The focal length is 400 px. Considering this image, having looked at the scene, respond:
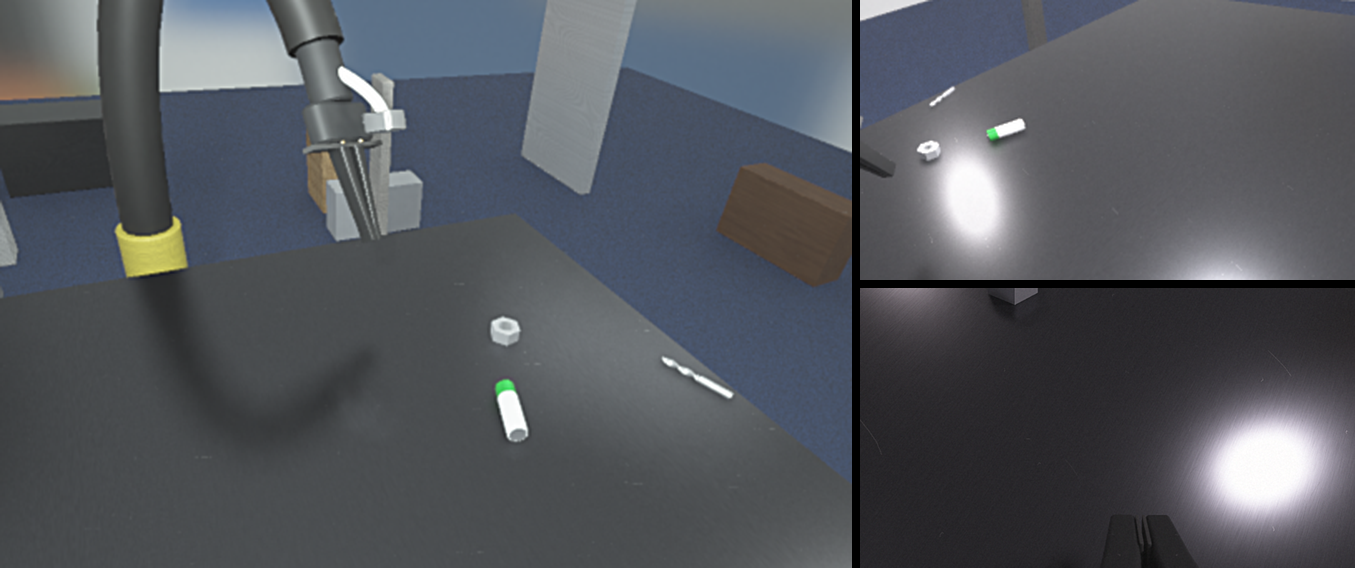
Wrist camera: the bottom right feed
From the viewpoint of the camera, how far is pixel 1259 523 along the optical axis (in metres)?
0.24

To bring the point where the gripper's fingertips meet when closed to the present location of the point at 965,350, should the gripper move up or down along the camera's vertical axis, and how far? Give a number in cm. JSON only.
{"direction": "up", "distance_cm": 8.4}

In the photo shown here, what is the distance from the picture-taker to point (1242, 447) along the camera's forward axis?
260 mm

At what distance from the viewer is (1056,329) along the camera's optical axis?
0.26 metres

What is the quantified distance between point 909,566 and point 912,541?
1.2 cm

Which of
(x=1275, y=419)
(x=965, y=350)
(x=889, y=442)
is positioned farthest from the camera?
(x=1275, y=419)

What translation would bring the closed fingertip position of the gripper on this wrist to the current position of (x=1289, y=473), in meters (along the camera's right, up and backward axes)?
(0.107, 0.008, -0.133)

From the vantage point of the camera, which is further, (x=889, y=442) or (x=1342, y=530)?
(x=1342, y=530)

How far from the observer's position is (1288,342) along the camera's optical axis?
0.30m

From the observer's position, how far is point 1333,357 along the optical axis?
30.4 cm

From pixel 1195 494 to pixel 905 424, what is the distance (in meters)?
0.17

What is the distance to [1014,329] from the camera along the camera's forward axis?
257mm

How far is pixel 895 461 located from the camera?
0.21 meters

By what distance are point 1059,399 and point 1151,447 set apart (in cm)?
6.3

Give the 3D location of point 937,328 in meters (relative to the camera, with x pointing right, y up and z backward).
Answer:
(-0.103, 0.061, -0.247)

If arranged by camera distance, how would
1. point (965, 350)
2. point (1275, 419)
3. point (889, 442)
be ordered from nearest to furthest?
point (889, 442) → point (965, 350) → point (1275, 419)

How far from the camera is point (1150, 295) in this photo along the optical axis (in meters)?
0.29

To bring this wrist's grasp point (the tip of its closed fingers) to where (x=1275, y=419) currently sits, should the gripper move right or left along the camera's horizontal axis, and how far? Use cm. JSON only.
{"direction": "right", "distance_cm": 10.3}

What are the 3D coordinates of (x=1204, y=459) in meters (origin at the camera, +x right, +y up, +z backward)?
(0.060, -0.020, -0.251)

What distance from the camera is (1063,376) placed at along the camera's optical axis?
0.25 meters

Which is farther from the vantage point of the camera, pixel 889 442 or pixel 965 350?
pixel 965 350

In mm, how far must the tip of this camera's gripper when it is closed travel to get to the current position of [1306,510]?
170

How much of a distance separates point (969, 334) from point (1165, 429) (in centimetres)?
13.5

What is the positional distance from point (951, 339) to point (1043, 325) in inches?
2.25

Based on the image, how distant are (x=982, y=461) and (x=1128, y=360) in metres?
0.11

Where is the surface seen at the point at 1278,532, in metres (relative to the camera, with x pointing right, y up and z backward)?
(0.103, -0.063, -0.243)
